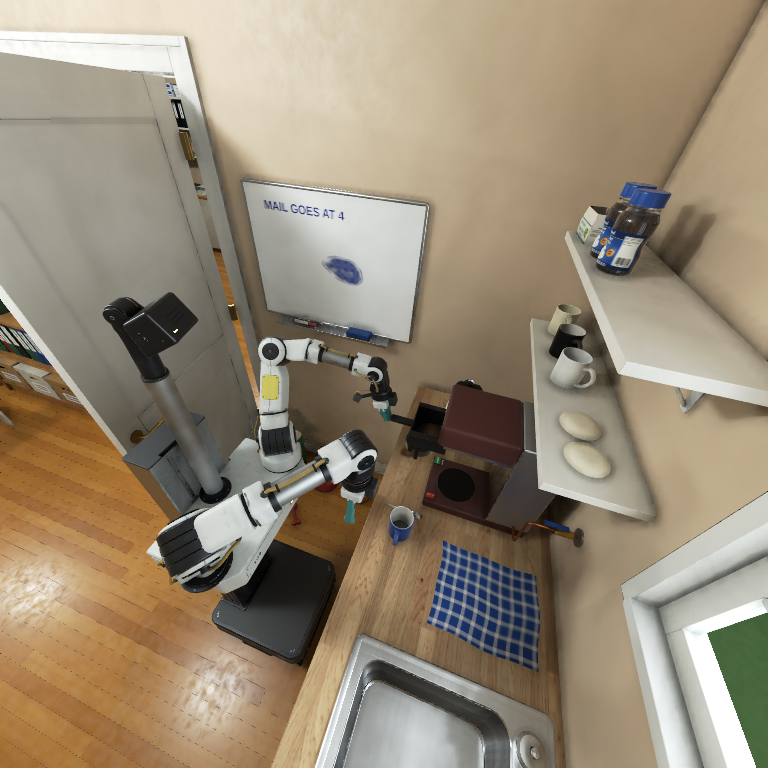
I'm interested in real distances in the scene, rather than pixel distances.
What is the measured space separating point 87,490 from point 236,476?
6.121 feet

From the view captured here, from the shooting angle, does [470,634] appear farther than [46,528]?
No

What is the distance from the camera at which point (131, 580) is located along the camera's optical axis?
170.9cm

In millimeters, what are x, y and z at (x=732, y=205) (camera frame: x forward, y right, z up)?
(648, 714, 366)

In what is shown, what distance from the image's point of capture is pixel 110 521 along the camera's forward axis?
1.937 metres

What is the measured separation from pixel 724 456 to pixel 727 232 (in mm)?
465

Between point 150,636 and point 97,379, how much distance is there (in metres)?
1.337

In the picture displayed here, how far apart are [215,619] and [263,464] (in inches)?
36.92

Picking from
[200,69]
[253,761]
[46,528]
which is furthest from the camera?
[46,528]

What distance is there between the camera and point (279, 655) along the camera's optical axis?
133.7cm

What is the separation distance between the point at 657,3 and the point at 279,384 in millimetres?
1347

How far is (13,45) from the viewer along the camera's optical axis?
4.222ft

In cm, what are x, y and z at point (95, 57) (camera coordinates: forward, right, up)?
(121.6, -110.9, 125.5)

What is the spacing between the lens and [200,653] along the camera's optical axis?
1500 millimetres

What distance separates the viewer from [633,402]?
0.813 m

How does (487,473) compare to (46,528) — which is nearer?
(487,473)

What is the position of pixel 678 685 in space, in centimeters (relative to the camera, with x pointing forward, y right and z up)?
(54.3, 50.5, -51.8)

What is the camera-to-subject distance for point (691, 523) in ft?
1.801

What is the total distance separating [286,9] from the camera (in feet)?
3.186

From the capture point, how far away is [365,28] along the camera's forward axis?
0.941m

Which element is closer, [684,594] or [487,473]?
[684,594]

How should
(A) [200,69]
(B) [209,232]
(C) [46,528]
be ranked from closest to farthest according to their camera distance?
(A) [200,69] → (C) [46,528] → (B) [209,232]

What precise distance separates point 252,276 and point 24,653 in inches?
81.06
